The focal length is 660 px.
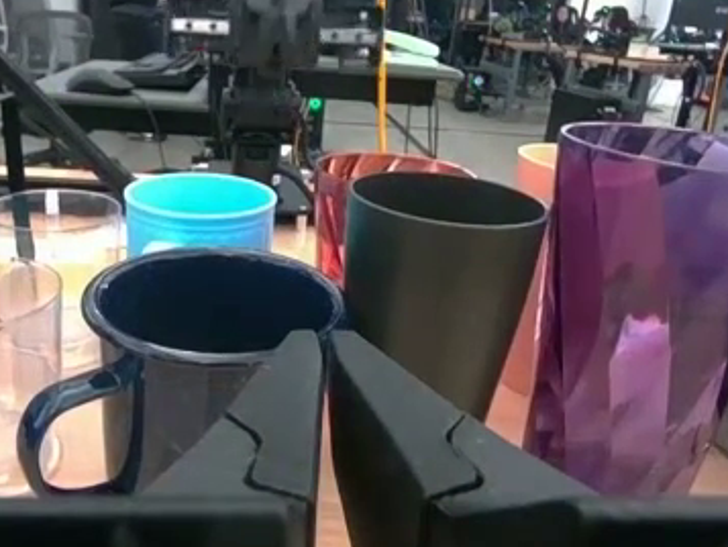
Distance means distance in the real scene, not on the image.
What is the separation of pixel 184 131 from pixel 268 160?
0.431 m

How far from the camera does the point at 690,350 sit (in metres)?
0.257

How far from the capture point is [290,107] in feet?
2.319

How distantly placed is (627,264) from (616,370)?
44mm

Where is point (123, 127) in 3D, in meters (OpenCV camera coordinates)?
(-0.420, -0.254, 1.092)

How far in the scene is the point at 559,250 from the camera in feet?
0.860

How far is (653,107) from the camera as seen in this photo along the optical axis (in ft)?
16.218

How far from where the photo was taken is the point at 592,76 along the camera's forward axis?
15.851 ft

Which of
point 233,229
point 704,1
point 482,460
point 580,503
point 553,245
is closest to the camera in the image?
point 580,503

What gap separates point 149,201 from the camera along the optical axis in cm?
37.4

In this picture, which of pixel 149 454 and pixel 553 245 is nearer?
pixel 149 454

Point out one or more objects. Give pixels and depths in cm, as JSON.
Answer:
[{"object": "navy mug", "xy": [202, 362], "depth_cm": 21.3}]

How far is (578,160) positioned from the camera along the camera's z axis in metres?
0.247

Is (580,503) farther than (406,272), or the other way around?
(406,272)

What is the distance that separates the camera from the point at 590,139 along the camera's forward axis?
0.281m

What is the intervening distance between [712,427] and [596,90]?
4913mm

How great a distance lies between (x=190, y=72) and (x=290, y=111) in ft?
1.898

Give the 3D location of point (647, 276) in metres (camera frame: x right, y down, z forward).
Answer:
(0.096, 0.001, 0.244)
